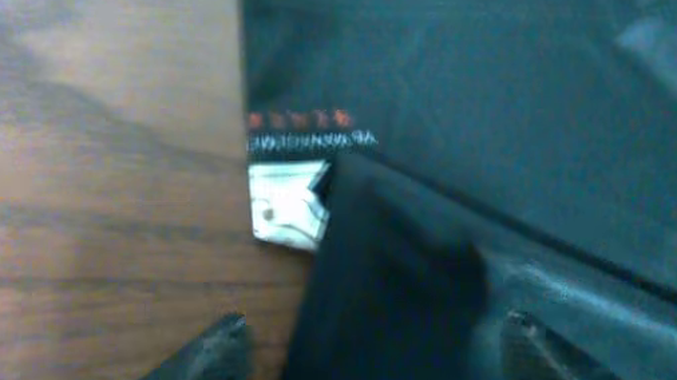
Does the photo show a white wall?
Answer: nope
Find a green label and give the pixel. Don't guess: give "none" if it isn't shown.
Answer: none
